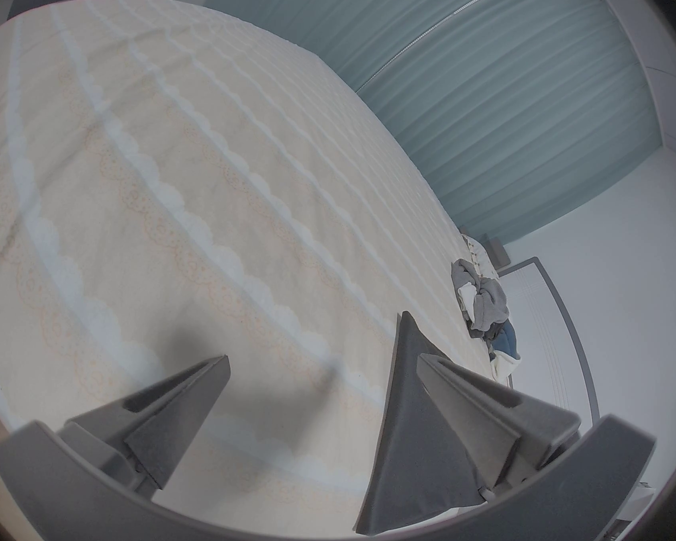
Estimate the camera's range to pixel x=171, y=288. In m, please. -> 0.090 meters
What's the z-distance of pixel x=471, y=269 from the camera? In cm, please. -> 58.4 centimeters
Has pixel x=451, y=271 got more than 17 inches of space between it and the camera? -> yes
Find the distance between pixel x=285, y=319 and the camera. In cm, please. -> 13.7 centimeters
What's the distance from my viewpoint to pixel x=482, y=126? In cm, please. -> 104.6 centimeters
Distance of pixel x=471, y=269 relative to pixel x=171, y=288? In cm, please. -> 70.3 centimeters
